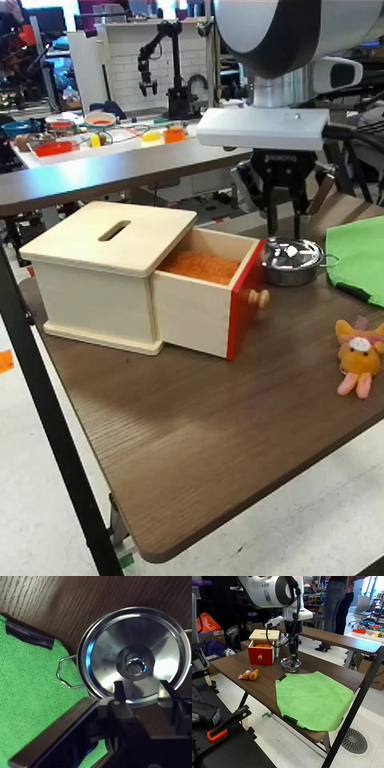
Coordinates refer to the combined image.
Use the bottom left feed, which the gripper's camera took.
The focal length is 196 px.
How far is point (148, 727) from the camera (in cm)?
25.3
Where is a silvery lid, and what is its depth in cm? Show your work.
Pixel: (106, 656)
Edge pixels: (84, 633), (183, 680)
Apparent size = √((183 - 84)² + (680 - 633)²) = 110 px
Actual size ≈ 10.1 cm
Distance = focal length × actual size / apparent size = 196 × 10.1 / 110 = 18.0 cm
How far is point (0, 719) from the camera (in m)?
0.26
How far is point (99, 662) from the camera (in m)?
0.18
